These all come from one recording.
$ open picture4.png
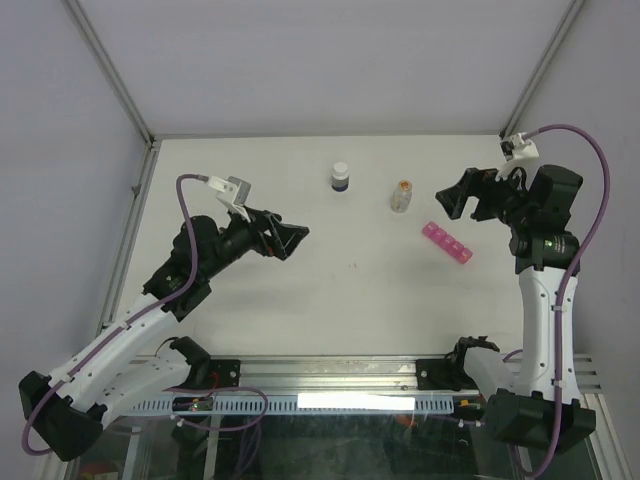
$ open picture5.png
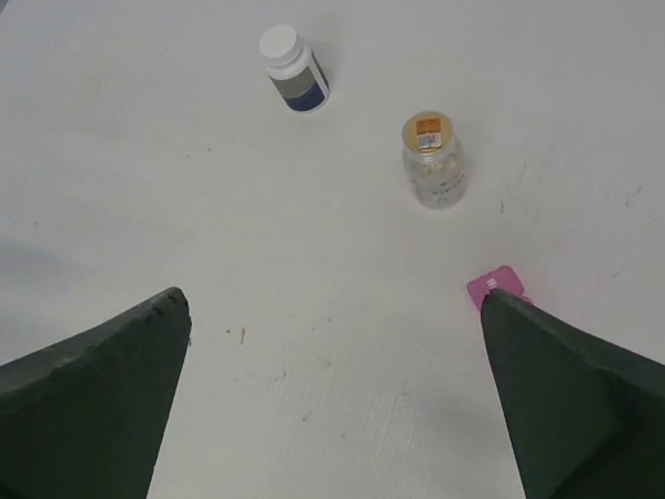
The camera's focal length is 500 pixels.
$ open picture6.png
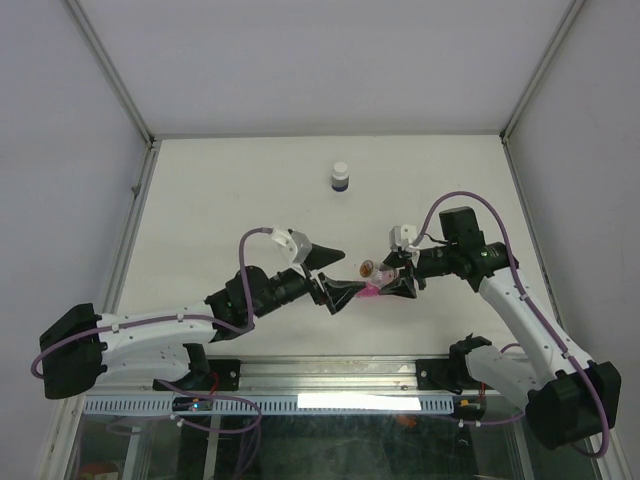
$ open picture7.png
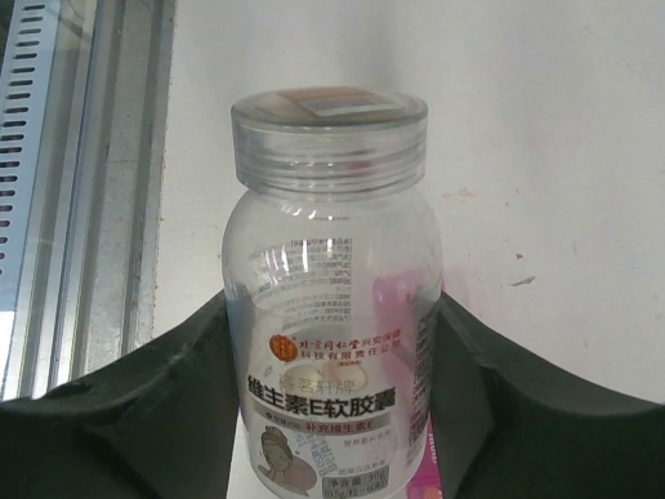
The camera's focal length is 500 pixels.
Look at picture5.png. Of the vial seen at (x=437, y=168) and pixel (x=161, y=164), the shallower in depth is the vial seen at (x=437, y=168).
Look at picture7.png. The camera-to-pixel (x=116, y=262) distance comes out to 0.33 m.
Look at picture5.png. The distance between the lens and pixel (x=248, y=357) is 0.47 m.
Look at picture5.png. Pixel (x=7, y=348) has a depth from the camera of 0.55 m.
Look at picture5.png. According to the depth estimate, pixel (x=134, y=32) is 0.67 m from the camera.
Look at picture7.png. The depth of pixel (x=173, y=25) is 0.37 m.
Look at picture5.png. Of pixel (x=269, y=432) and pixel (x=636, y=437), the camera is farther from pixel (x=269, y=432).
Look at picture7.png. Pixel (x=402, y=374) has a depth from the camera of 0.11 m.
